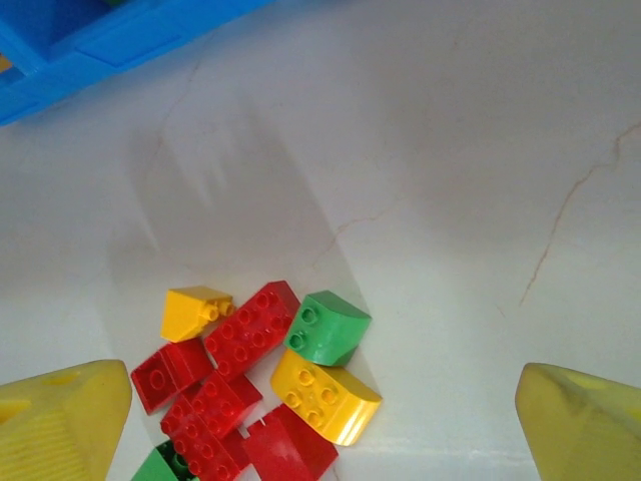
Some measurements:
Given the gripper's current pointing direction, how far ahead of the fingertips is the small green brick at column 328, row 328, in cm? 9.6cm.
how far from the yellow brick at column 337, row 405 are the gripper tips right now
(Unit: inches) 5.1in.
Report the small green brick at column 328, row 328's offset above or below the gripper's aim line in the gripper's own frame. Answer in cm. Down 6.2cm.
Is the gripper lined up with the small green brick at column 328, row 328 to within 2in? No.
